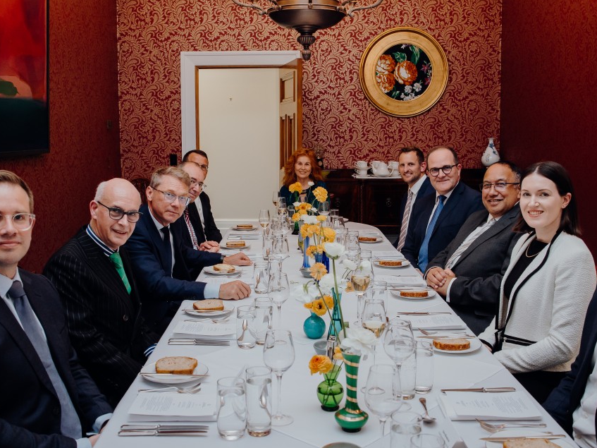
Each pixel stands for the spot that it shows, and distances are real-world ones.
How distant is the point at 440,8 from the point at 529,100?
4.76ft

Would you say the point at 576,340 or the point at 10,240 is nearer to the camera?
the point at 10,240

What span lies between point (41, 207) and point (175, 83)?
2.49 m

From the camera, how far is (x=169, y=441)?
153 cm

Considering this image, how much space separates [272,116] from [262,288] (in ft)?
23.6

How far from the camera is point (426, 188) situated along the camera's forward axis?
500 cm

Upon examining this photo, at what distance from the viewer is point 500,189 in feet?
11.7

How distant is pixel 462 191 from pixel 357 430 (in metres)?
3.05

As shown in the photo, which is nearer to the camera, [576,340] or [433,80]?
[576,340]

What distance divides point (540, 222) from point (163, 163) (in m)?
5.11

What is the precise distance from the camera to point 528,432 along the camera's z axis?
156 centimetres

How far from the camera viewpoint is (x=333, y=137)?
7.02 m

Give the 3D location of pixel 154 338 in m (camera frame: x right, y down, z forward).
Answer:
(-0.63, 0.50, 2.95)

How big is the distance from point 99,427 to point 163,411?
48 centimetres

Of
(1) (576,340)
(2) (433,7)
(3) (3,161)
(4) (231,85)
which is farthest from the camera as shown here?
(4) (231,85)

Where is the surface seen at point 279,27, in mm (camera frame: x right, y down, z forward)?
(-197, -2039, 6911)

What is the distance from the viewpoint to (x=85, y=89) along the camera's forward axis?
5839 millimetres

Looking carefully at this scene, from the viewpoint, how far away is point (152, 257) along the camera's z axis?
10.7ft

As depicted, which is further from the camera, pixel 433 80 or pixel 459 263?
pixel 433 80

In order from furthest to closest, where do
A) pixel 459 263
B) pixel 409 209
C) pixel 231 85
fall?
pixel 231 85 > pixel 409 209 > pixel 459 263

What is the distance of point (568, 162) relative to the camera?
526 cm

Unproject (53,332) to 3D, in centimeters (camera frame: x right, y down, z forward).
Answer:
(-72, 32, 198)

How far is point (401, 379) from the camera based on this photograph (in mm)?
1633
